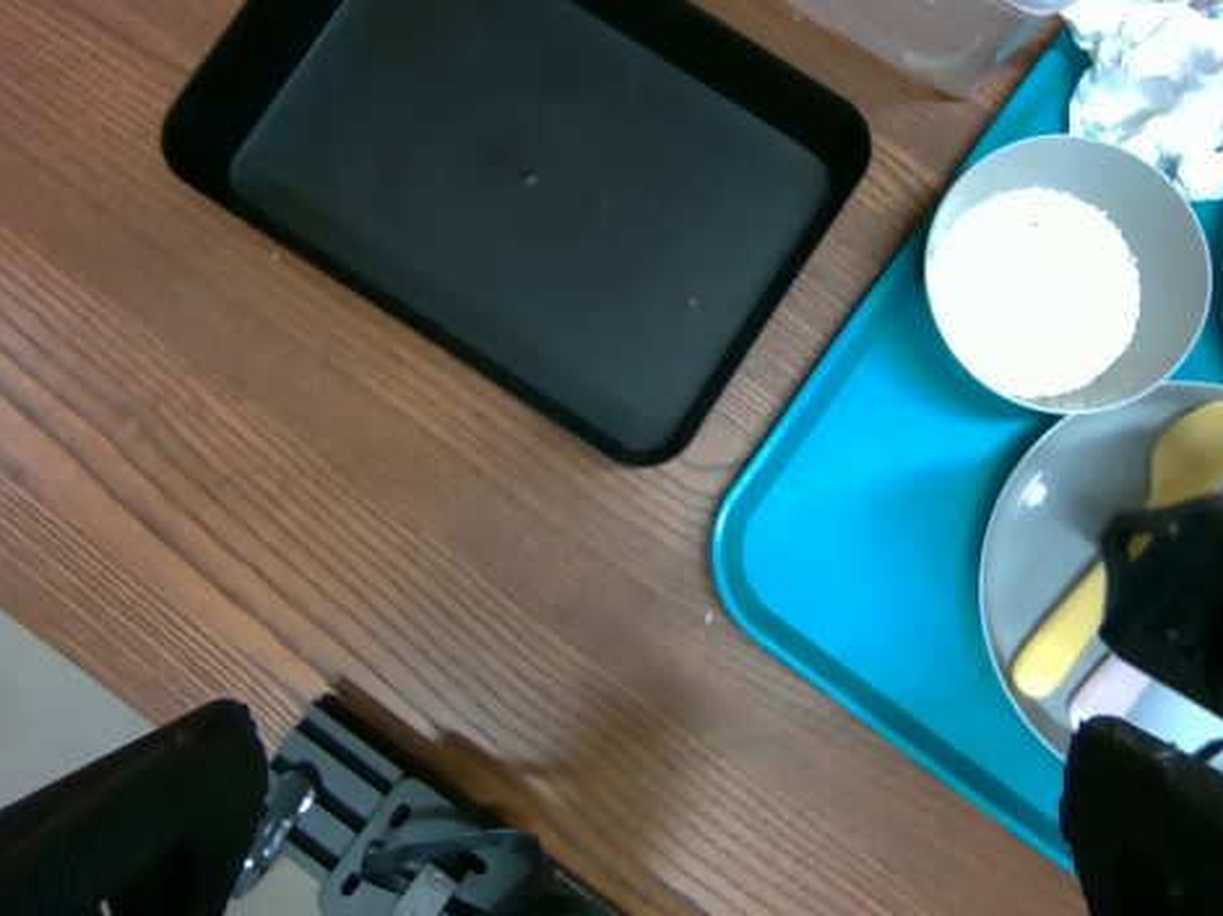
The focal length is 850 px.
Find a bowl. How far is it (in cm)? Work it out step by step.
Position in the image: (1075, 165)
Endpoints: (1068, 136), (1068, 412)
Size in pixels = 412 − 136 = 276 px
Real size ≈ 11.9 cm
Distance from the camera = focal length × real size / size in pixels = 850 × 11.9 / 276 = 36.6 cm
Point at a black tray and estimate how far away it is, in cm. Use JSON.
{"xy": [586, 235], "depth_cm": 40.0}
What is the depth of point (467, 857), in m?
0.357
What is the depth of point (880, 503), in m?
0.393
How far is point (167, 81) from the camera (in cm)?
40.7
